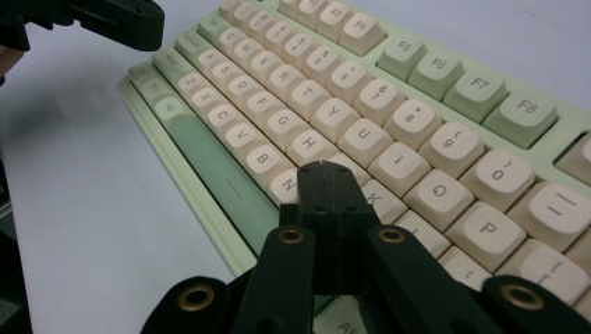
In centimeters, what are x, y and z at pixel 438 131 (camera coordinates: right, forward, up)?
(5.6, 11.8, 1.4)

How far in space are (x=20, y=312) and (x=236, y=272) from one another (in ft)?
1.370

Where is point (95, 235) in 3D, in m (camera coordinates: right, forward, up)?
(-0.111, 0.167, -0.039)

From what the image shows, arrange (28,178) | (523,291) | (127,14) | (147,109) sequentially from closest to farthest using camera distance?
(523,291) → (127,14) → (147,109) → (28,178)

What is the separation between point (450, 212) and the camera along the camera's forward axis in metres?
0.104

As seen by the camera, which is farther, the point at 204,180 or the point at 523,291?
the point at 204,180

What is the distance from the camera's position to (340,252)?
7.5 cm

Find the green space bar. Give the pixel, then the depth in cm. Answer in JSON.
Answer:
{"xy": [209, 163], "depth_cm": 14.2}

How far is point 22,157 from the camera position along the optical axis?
0.710ft

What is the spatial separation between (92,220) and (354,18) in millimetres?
185

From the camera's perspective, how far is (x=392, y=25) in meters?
0.160

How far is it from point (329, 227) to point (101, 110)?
0.739 feet

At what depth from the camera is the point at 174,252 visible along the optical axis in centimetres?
15.2

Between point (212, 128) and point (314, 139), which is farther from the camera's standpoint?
point (212, 128)

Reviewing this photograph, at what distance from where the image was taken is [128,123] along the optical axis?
213 mm

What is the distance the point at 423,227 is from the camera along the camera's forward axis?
10.5 centimetres

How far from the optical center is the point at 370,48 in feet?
0.515

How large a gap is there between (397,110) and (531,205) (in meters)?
0.057
